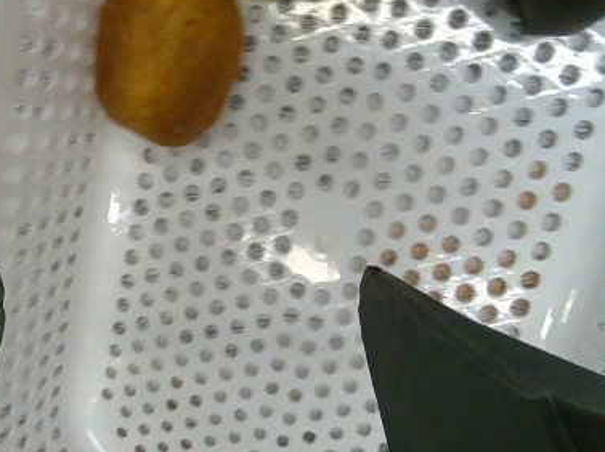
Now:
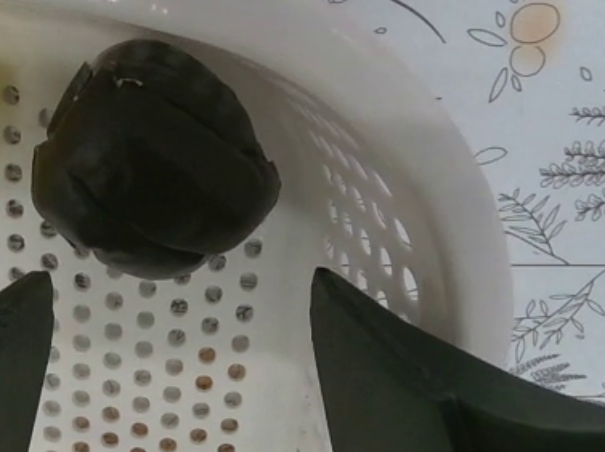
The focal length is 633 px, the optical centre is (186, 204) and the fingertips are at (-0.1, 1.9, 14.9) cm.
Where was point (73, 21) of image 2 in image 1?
out of view
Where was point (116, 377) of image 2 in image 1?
[453, 154]
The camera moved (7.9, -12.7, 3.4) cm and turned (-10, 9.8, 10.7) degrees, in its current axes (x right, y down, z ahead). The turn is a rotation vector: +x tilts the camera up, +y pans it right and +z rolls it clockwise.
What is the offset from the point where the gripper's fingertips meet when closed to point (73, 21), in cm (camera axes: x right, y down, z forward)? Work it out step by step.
Same point in image 1: out of view, so can't triangulate
Depth ~ 16.6 cm
Right of the camera = (x - centre x) * depth / focal length = (73 - 186) * 16.6 / 633 = -3.0 cm
Down from the camera = (y - centre y) * depth / focal length = (21 - 204) * 16.6 / 633 = -4.8 cm
Offset = (right, down, depth) - fingertips = (-3.0, -4.8, 16.6) - (-0.1, 1.9, 14.9) = (-2.9, -6.7, 1.7) cm
Would the fingertips close on that exact spot? no
